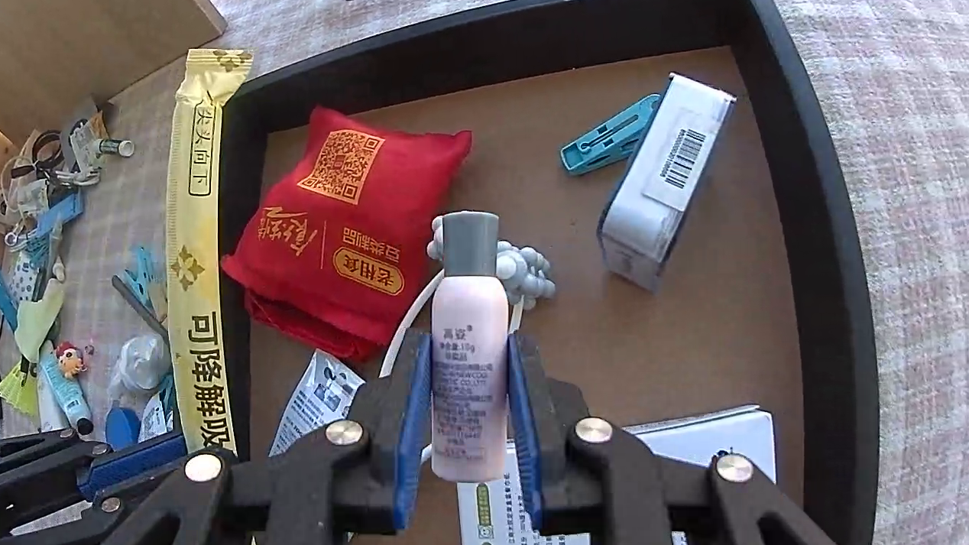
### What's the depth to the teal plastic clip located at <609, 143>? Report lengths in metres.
0.20 m

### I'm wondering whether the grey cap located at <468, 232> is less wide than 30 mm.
yep

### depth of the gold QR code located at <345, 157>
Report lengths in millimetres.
209 mm

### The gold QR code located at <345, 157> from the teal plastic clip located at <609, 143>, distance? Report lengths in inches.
5 in

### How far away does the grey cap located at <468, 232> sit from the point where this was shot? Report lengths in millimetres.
119 mm

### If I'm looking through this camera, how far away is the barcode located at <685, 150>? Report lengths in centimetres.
14 cm

